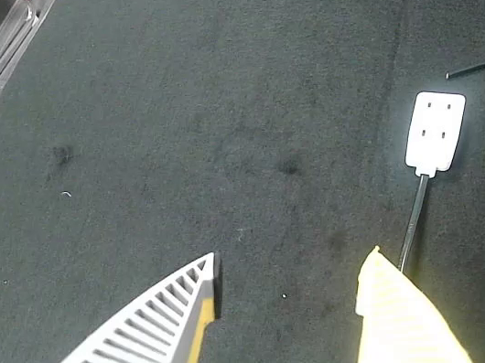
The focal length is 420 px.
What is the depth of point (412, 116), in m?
0.30
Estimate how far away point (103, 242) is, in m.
0.34
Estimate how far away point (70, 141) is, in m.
0.39
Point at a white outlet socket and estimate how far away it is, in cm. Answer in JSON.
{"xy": [436, 131], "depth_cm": 26.9}
